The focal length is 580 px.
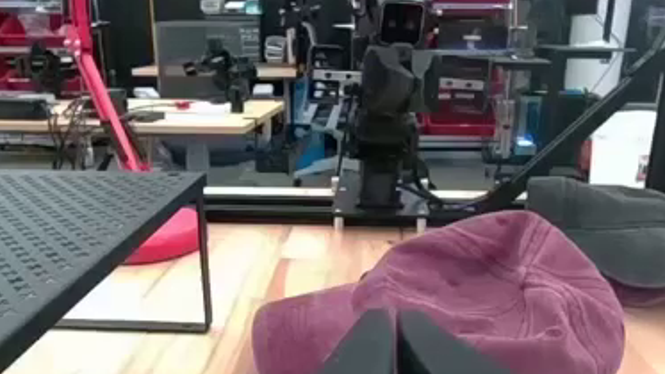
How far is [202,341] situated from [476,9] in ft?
14.807

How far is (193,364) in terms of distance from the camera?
0.442 metres

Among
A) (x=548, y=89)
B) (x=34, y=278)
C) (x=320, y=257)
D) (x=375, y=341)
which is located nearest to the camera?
(x=375, y=341)

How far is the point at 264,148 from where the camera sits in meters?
2.816

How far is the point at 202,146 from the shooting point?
2.389m

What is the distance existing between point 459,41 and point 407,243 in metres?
4.454

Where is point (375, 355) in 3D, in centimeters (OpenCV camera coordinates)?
(0.6, 2.4, 8.1)

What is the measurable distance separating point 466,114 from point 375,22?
420.2cm

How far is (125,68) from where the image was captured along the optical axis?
4.646 m

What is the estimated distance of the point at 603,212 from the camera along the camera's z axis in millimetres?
588

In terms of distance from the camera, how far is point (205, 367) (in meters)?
0.436

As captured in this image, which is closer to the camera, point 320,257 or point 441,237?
point 441,237

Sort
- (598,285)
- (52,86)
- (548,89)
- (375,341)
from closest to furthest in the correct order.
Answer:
(375,341)
(598,285)
(52,86)
(548,89)

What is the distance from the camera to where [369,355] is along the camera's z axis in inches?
3.20

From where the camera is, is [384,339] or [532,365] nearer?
[384,339]

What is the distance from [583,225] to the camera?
58.4 cm

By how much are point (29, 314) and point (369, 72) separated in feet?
1.420

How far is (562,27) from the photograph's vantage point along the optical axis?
4343 millimetres

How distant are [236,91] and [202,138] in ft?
1.292

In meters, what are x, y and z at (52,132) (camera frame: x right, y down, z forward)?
(-0.963, -0.183, 2.018)

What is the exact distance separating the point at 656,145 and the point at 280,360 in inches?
23.02

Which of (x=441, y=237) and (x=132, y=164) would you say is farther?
(x=132, y=164)

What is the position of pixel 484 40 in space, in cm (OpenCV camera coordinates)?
(118.8, -114.2, 461.3)
